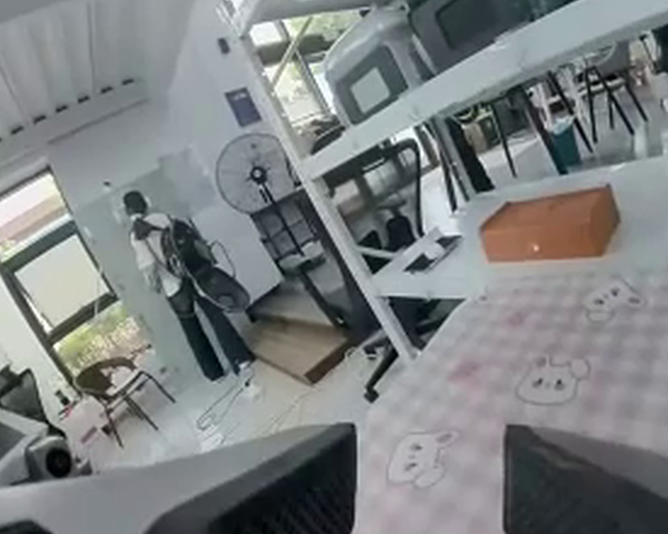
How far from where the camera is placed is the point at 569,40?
330 millimetres

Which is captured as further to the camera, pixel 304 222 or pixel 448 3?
pixel 304 222

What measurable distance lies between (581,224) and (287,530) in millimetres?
609

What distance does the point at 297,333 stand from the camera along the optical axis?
2.811 meters

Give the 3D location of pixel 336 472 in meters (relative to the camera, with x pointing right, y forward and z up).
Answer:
(-0.001, 0.091, -0.054)

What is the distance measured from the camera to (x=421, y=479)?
357 mm

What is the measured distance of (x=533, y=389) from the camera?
1.216ft

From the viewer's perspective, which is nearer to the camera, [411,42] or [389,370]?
[411,42]

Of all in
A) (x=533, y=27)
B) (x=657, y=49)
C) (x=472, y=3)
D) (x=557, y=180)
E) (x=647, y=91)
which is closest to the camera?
(x=533, y=27)

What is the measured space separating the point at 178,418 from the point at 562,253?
295.9 cm

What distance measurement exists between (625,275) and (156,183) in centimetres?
395.7

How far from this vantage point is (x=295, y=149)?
95.3 cm

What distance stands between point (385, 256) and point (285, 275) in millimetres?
2960

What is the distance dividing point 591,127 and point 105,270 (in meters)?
4.549

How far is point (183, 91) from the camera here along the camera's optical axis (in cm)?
392.5

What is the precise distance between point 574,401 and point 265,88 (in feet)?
3.166

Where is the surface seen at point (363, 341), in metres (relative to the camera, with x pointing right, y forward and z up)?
(0.172, 2.267, -0.462)

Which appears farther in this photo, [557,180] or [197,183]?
[197,183]

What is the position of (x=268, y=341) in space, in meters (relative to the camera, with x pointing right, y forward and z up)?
(-0.542, 3.035, -0.600)

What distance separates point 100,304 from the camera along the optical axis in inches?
139.91

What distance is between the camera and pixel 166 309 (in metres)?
3.457

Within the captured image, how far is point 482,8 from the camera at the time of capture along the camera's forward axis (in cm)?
50.0

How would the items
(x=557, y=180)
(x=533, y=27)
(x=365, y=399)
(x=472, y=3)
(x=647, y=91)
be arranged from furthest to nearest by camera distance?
(x=647, y=91), (x=365, y=399), (x=557, y=180), (x=472, y=3), (x=533, y=27)
